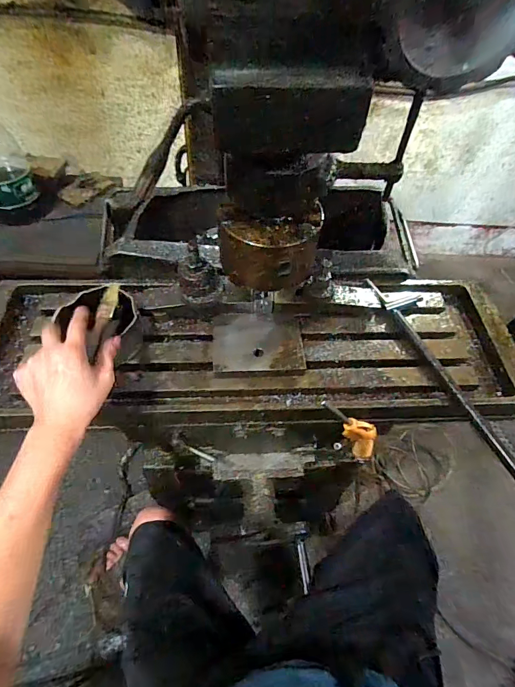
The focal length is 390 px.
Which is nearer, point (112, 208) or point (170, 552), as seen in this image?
point (170, 552)

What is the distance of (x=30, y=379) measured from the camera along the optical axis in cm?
38.9

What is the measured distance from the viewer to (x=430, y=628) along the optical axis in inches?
20.81

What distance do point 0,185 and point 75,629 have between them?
1323mm

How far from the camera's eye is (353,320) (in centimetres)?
60.9

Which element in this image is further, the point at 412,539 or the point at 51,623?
the point at 51,623

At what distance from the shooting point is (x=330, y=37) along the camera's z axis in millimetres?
267

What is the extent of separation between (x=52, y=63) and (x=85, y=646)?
1788 millimetres

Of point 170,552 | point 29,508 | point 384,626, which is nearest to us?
point 29,508

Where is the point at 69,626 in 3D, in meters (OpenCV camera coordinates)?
(-0.518, 0.782, 1.070)

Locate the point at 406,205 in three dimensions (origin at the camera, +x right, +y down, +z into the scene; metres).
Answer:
(0.682, -0.635, 1.776)

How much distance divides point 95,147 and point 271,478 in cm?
154.4

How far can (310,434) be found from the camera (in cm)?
61.8

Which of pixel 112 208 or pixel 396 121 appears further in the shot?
pixel 396 121

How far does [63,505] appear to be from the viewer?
1185 millimetres

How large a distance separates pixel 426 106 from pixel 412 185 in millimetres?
311

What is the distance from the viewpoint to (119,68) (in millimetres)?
1319

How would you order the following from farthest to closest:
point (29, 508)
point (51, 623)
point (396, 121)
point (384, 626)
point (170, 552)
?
point (396, 121) > point (51, 623) > point (170, 552) > point (384, 626) > point (29, 508)

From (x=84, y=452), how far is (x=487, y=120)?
1.890 meters

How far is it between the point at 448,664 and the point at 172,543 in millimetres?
1013

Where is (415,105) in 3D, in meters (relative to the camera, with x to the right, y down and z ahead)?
(0.143, -0.215, 0.351)

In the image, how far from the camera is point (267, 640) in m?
0.549

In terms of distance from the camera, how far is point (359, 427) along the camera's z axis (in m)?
0.523
